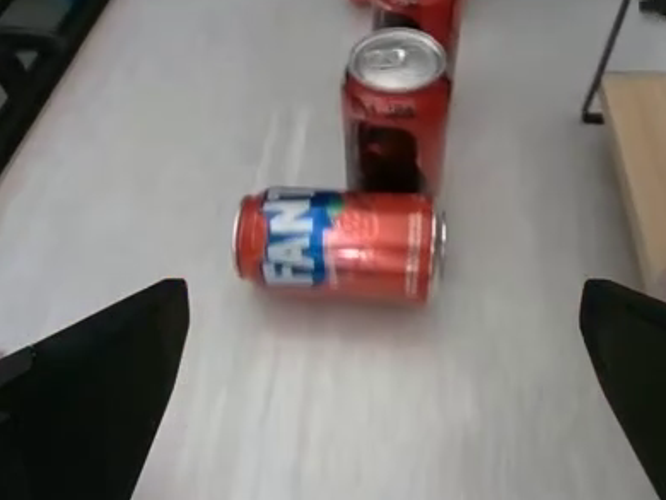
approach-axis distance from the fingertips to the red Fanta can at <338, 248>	18.7 centimeters
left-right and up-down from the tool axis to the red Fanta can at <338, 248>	0.5 centimeters left / 7.4 centimeters down
